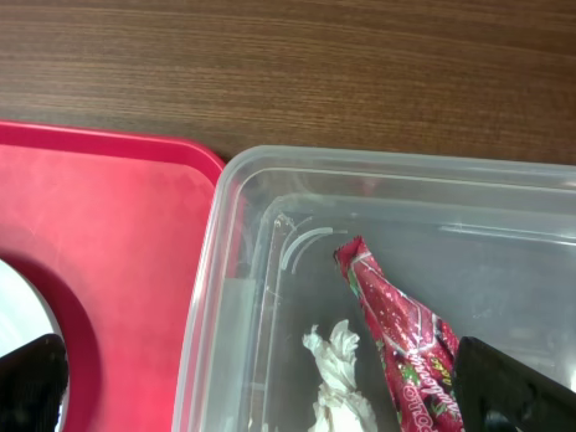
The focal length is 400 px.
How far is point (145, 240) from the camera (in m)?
0.26
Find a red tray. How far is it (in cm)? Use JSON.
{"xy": [80, 201], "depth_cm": 27.2}
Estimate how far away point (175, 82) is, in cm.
27.9
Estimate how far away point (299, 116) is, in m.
0.26
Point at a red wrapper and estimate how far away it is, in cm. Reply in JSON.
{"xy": [416, 339], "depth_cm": 21.3}
